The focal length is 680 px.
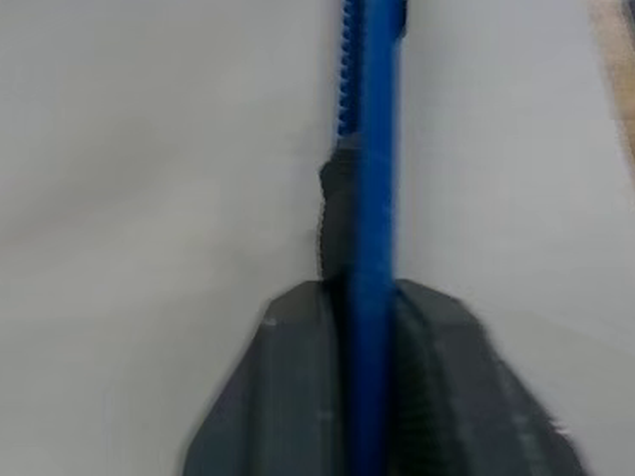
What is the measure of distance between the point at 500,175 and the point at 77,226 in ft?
0.223

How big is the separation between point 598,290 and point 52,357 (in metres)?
0.080

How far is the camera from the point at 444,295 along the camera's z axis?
90 millimetres

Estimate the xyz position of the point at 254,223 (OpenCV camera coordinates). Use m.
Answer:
(-0.010, -0.002, 0.103)

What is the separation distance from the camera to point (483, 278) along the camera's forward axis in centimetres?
9.2

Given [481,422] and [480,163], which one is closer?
[481,422]

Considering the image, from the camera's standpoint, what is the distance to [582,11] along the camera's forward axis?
0.113m

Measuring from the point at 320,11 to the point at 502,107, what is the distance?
37mm

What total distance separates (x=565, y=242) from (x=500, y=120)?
2.2cm

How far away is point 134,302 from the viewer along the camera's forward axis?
10.3 cm

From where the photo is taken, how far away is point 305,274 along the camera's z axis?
0.096 metres

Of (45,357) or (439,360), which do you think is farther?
(45,357)

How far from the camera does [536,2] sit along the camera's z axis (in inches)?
4.50

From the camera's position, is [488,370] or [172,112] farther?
[172,112]

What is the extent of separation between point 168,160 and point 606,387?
7.5 cm

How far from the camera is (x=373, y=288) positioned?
9.0 centimetres

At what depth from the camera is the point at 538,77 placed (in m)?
0.108

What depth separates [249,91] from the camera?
0.115 meters

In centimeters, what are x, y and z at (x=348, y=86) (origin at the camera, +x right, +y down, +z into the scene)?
(0.5, -2.4, 11.0)

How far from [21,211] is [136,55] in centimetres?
3.5

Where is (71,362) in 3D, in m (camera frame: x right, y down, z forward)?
(-0.037, 0.019, 0.100)
